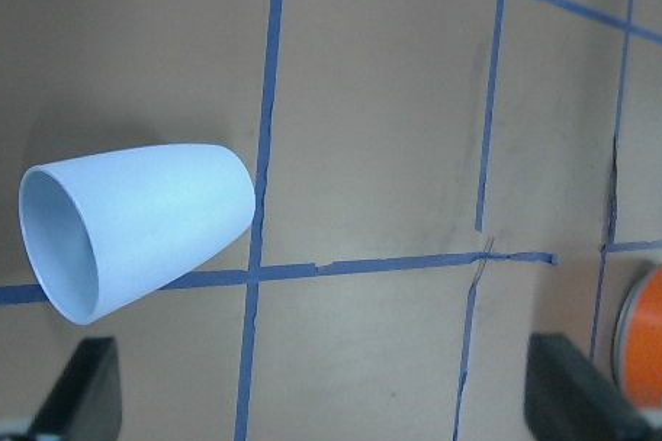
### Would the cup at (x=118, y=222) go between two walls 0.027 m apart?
No

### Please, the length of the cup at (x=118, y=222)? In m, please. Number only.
0.117

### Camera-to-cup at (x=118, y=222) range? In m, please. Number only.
0.295

